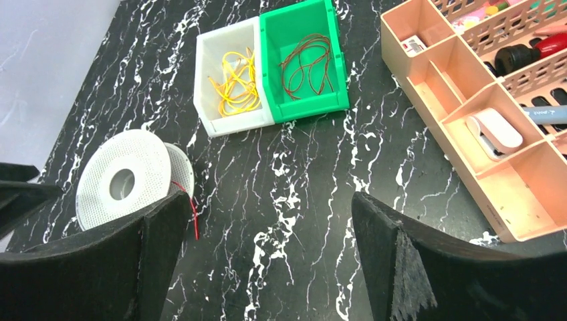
Operator: Rotating the image by a half turn, which half holds the white perforated spool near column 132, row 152, right or left?
Robot: right
Operator: Suppose a sheet of paper hides the photo's left half. Would most of the white perforated spool be hidden?
Robot: yes
